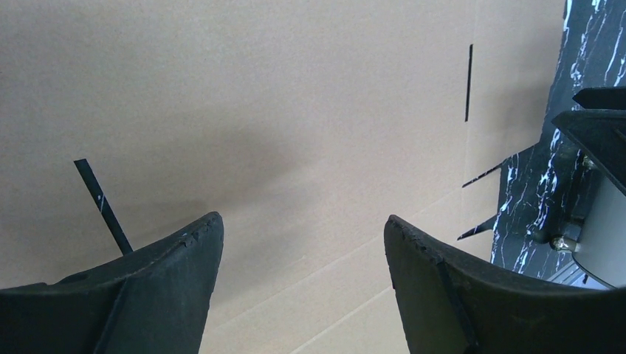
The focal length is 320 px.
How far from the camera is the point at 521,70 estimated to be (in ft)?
0.924

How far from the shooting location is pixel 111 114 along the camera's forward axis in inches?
5.04

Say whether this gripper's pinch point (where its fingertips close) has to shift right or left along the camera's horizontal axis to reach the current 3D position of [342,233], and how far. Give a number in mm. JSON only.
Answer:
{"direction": "right", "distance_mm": 27}

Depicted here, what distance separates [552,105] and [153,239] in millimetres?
397

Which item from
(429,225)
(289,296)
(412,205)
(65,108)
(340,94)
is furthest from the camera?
(429,225)

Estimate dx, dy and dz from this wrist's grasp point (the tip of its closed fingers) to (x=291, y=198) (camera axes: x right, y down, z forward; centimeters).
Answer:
(-0.7, -0.7, 3.9)

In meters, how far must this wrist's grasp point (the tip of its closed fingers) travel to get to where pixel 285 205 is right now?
0.040

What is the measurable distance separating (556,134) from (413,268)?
36.9 centimetres

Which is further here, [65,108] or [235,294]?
[235,294]

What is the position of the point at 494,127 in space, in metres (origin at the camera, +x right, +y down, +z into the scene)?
(0.170, -0.047, 0.287)

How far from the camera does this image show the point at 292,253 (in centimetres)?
20.2

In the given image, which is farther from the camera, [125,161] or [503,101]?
[503,101]

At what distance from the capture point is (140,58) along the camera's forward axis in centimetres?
12.8

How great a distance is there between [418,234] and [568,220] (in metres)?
0.518

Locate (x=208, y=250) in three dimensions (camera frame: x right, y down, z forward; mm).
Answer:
(-39, 28, 127)

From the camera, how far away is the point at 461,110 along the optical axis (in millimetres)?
251

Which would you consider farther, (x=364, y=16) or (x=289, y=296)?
(x=289, y=296)

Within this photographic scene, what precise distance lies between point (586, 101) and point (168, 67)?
37.1 centimetres

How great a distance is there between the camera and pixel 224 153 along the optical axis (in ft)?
0.519

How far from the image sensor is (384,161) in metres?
0.221

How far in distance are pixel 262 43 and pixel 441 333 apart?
5.43 inches

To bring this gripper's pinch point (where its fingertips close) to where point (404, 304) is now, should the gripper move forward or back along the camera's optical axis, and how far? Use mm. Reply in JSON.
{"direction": "back", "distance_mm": 33}

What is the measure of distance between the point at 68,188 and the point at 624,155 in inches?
13.65

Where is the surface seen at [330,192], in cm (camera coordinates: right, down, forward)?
(1.5, 0.8, 20.4)

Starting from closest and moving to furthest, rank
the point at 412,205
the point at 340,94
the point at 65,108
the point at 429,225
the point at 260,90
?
the point at 65,108 < the point at 260,90 < the point at 340,94 < the point at 412,205 < the point at 429,225

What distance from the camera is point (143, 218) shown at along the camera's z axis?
14.7 cm

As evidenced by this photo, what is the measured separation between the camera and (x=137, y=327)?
0.075 metres
